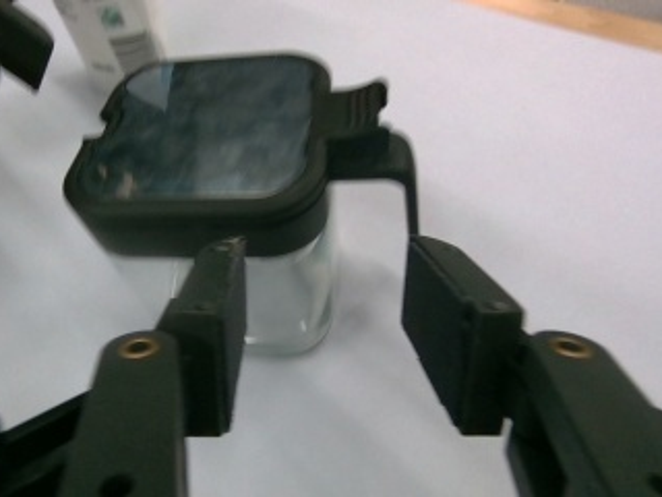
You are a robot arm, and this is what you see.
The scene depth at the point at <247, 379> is 7 in.
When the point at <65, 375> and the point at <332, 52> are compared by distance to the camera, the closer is the point at <65, 375>.
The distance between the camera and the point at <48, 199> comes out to 9 in.
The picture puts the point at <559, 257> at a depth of 8 in.
